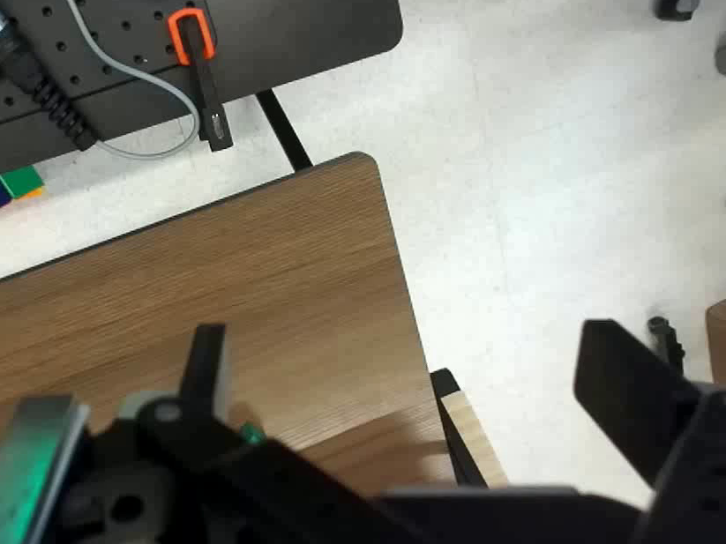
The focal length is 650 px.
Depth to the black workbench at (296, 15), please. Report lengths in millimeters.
524 millimeters
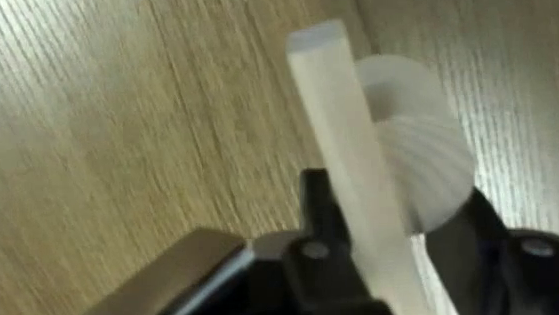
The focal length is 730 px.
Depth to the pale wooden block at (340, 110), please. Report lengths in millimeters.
134 millimeters
